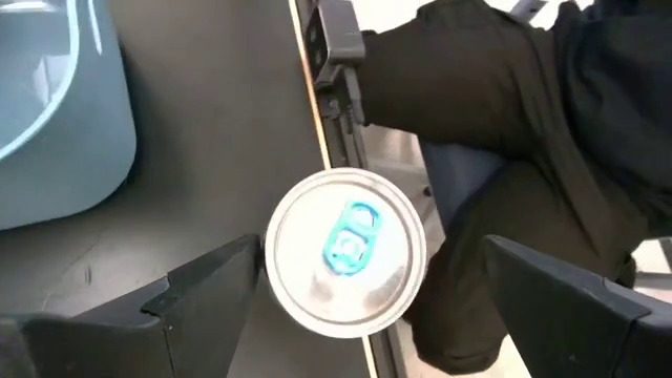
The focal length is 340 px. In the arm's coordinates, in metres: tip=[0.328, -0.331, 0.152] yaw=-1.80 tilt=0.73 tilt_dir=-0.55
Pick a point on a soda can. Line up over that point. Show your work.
Soda can: at (343, 254)
Going straight down, the gripper lands at: (370, 251)
Offset right in the picture: about -0.010 m
Offset up in the picture: about -0.002 m
Picture right, in the arm's axes = (cos(yaw), sin(yaw)) = (cos(-1.80), sin(-1.80)) = (-0.227, -0.974)
Picture up, in the arm's axes = (-sin(yaw), cos(yaw)) = (0.974, -0.227)
Move = offset right * picture right + offset up * picture up = -0.010 * (-0.227, -0.974) + (-0.002) * (0.974, -0.227) = (0.000, 0.010) m
New position = tip + move = (0.328, -0.331) + (0.000, 0.010) = (0.328, -0.321) m
Distance to move = sqrt(0.000^2 + 0.010^2) = 0.010 m
Lined up before the move (within 0.02 m)? 0.010 < 0.02, so yes
